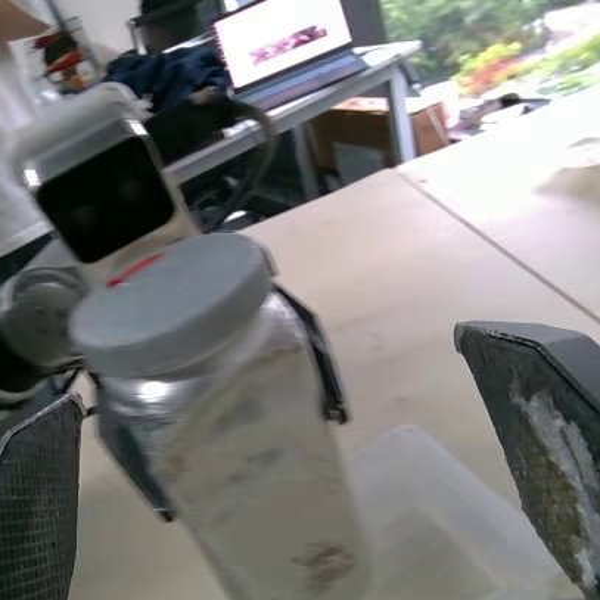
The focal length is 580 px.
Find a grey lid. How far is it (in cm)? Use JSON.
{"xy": [189, 295], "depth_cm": 12.3}
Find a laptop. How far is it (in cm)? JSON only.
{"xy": [285, 50], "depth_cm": 150.7}
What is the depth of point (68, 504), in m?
0.090
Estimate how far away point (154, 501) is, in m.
0.147
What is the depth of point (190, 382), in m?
0.125
